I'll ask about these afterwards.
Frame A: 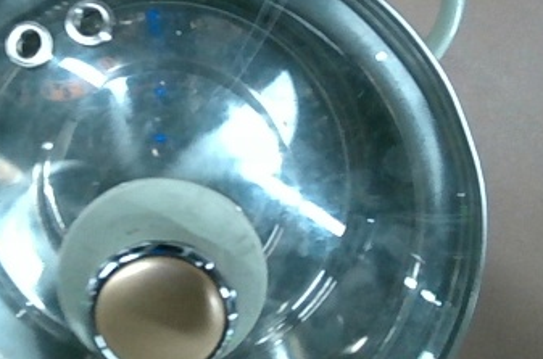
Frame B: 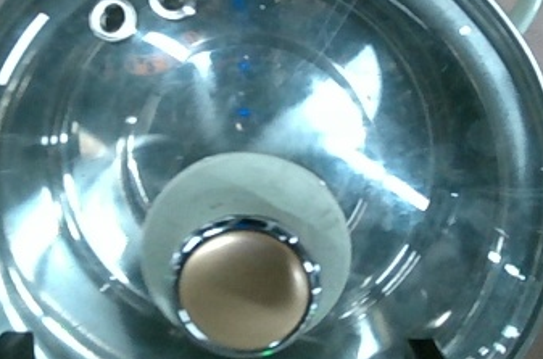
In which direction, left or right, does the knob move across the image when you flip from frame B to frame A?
left

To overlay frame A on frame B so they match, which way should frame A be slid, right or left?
right

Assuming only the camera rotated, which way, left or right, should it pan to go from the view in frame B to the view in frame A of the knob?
right

